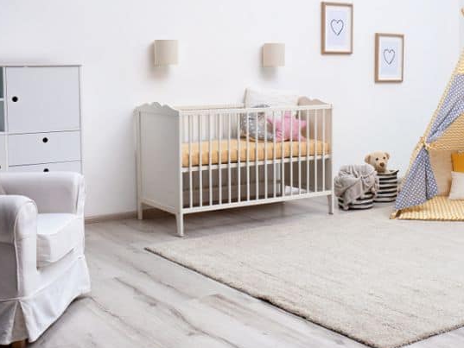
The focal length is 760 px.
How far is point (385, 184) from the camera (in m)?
5.11
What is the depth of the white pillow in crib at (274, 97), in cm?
501.6
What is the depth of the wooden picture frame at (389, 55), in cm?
586.7
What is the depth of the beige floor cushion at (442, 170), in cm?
513.3
